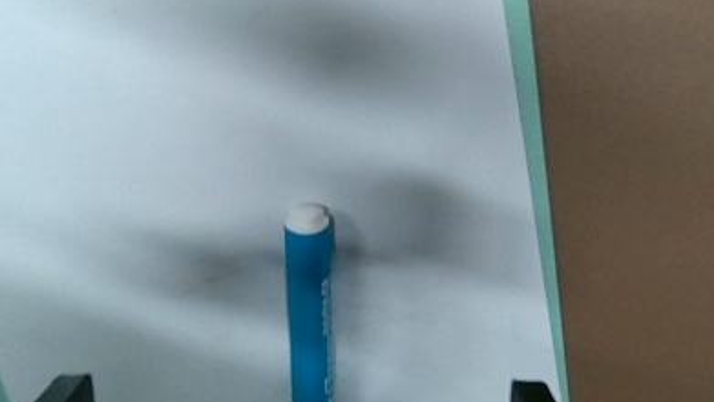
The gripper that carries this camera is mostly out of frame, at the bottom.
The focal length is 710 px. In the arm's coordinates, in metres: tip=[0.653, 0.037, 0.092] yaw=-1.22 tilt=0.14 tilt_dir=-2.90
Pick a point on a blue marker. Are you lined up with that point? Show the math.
Blue marker: pixel (309, 360)
Where the gripper would land: (324, 256)
Offset right in the picture ≈ -0.006 m
Offset up in the picture ≈ -0.040 m
Picture right, in the arm's axes = (cos(yaw), sin(yaw)) = (cos(-1.22), sin(-1.22)) = (0.344, -0.939)
Picture up, in the arm's axes = (-sin(yaw), cos(yaw)) = (0.939, 0.344)
Move = offset right × picture right + offset up × picture up = -0.006 × (0.344, -0.939) + (-0.040) × (0.939, 0.344) = (-0.040, -0.008) m
Target = tip + move = (0.653, 0.037) + (-0.040, -0.008) = (0.613, 0.029) m
Length of the move = √((-0.040)² + (-0.008)²) = 0.041 m
Lined up (within 0.02 m)? 0.041 ≥ 0.02, so no
